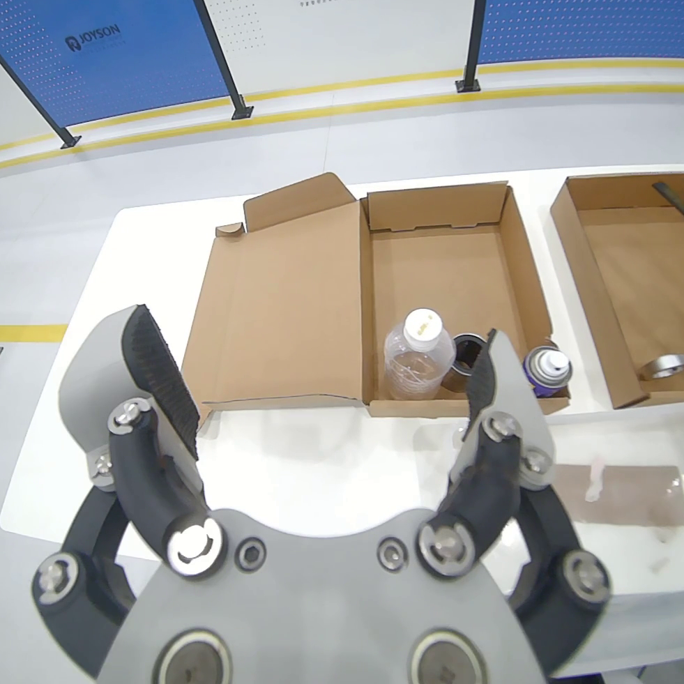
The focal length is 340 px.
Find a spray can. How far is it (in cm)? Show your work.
Pixel: (547, 369)
Edge pixels: (538, 347), (558, 390)
Size in pixels = √((558 - 538)² + (390 - 347)²) = 47 px
Physical size ≈ 4.6 cm
Depth = focal length · physical size / size in pixels = 340 · 4.6 / 47 = 33.3 cm
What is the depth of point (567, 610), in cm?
6.0
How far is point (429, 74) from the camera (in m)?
2.05
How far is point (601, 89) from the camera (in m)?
1.83
